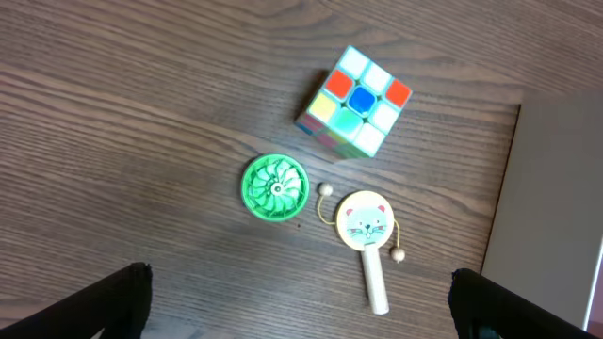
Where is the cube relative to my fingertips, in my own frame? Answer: right by 31 millimetres, up by 14 millimetres and forward by 129 millimetres
